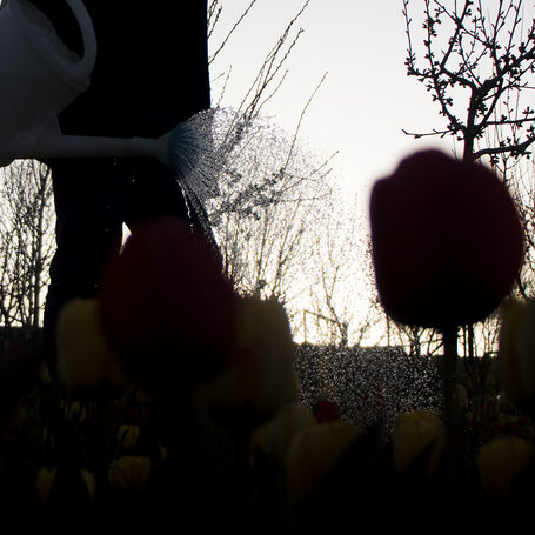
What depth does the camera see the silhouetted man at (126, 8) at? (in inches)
I'd estimate 112.6 inches.

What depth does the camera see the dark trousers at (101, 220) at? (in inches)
I'd estimate 101.5 inches.

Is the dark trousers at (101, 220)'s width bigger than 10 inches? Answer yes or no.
Yes

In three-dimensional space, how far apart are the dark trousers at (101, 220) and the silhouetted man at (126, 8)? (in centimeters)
My estimate is 63.3 centimeters.

